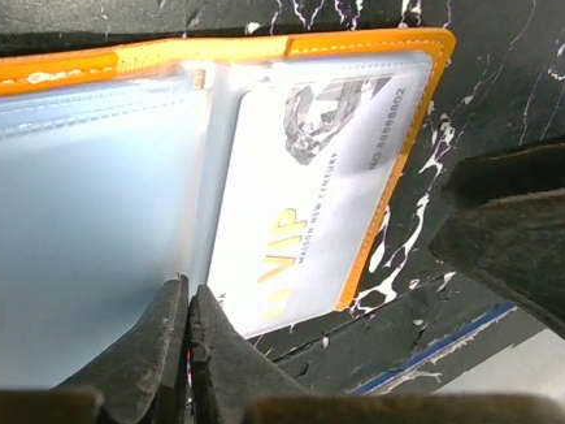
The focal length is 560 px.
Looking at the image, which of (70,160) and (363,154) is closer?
(70,160)

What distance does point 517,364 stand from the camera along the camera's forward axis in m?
0.454

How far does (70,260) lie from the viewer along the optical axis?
11.4cm

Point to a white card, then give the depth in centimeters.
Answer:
(298, 213), 15.9 centimeters

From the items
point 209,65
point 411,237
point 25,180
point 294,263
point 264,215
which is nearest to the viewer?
point 25,180

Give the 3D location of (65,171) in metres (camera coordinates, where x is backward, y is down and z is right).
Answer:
(-0.104, -0.008, -0.042)

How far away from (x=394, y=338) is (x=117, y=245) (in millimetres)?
197

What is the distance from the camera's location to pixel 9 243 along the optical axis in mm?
103

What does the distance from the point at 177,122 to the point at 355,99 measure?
0.050 meters

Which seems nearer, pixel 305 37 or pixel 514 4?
pixel 305 37

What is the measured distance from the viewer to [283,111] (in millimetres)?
133

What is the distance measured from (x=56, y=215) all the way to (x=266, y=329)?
0.326ft

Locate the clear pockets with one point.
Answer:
(43, 219)

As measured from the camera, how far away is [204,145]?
126mm

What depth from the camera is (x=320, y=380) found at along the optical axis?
0.267 meters

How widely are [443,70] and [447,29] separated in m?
0.014

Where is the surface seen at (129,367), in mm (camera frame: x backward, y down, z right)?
(-84, 24, -24)

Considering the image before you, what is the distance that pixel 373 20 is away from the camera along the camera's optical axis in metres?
0.149

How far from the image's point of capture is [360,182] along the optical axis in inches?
6.57
